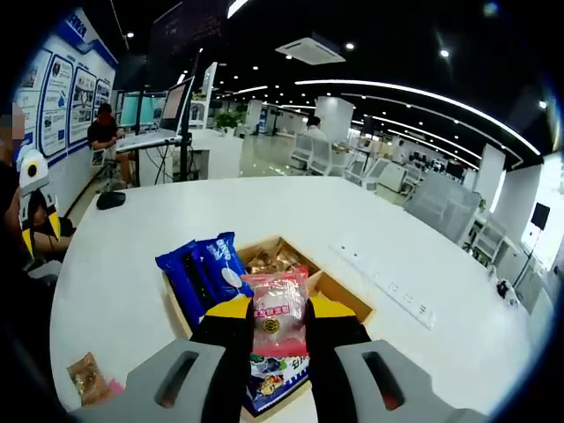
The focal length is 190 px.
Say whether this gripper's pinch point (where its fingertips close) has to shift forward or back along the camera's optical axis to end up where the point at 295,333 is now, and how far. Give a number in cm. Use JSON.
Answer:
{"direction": "back", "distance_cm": 3.8}

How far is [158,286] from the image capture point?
0.214 m

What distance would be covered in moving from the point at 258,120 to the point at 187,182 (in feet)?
15.393

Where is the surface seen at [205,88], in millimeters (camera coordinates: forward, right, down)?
(2678, -1393, -2342)

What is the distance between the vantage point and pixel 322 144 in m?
2.589

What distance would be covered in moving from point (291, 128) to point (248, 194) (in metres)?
4.588

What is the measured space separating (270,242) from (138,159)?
1611 millimetres

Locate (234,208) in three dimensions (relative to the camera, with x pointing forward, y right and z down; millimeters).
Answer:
(474, -119, -15)

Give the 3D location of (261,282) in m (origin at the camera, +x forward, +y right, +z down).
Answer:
(0.110, -0.012, 0.043)

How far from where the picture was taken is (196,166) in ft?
6.829

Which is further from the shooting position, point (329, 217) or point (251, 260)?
point (329, 217)

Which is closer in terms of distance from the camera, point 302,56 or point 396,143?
point 302,56

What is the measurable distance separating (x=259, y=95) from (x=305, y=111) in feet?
4.644

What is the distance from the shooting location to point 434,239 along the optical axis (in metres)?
0.535

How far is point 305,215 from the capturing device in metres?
0.512

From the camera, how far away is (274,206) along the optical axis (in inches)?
20.68

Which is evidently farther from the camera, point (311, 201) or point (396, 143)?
point (396, 143)

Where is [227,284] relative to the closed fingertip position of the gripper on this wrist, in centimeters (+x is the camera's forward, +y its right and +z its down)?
(6.5, -7.1, 2.4)

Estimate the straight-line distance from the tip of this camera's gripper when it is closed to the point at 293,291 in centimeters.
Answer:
2.5

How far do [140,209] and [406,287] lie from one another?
25.31 inches

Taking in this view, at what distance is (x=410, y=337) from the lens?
0.631 feet

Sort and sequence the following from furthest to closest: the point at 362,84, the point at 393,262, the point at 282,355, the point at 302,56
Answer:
the point at 362,84 → the point at 302,56 → the point at 393,262 → the point at 282,355

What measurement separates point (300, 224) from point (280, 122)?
483.0cm

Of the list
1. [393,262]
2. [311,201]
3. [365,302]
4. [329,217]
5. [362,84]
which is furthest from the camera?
[362,84]

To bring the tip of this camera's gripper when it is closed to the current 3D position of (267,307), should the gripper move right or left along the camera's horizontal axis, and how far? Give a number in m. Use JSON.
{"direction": "left", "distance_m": 0.019}

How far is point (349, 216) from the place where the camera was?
566 millimetres

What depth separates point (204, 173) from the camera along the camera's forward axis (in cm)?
195.6
